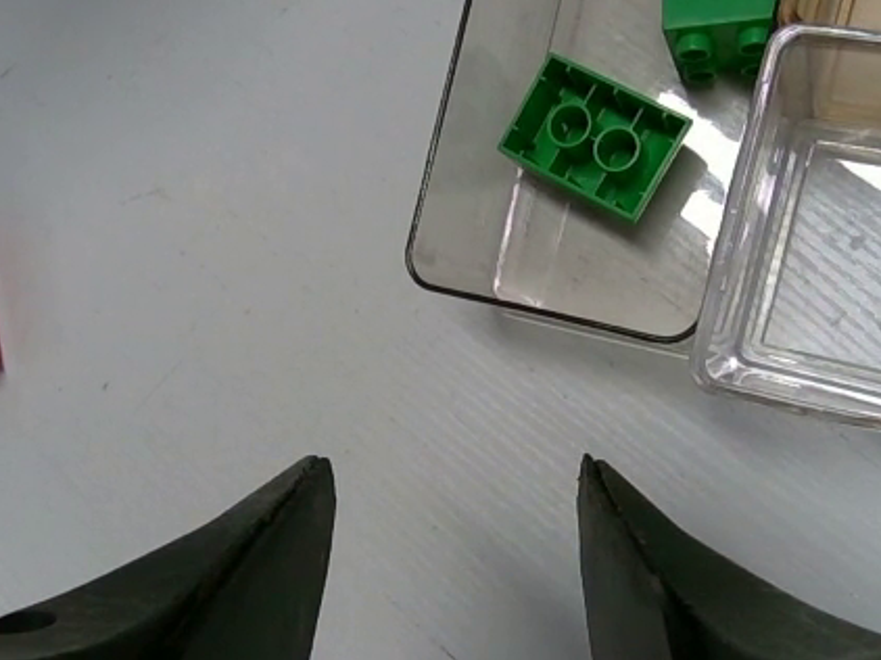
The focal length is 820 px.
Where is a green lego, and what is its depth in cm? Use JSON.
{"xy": [587, 134], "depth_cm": 23.2}
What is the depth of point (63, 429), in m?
0.328
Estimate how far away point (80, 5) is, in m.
0.331
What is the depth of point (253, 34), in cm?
30.1
